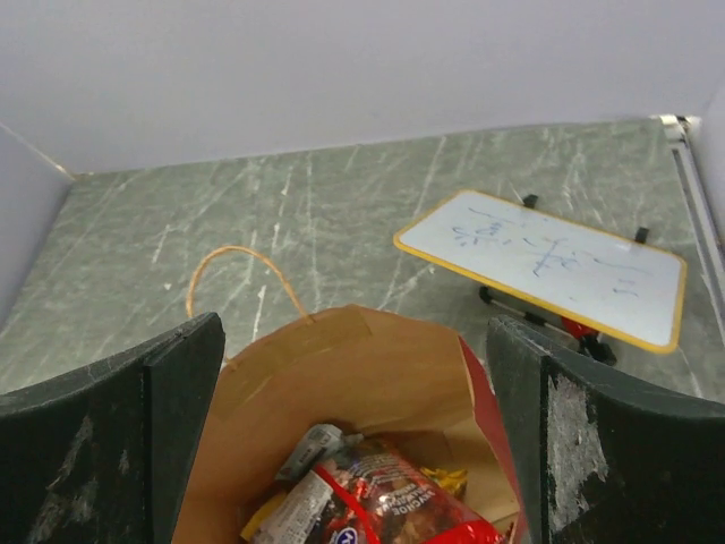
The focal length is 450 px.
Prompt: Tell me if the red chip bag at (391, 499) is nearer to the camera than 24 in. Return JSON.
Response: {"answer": true}

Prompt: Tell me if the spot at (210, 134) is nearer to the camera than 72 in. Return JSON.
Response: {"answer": true}

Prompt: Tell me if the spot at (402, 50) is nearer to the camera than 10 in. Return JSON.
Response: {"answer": false}

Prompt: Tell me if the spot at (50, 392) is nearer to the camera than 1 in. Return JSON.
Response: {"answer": false}

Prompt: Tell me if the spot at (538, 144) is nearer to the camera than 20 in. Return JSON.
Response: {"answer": false}

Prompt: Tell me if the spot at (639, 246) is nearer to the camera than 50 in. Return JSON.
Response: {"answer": true}

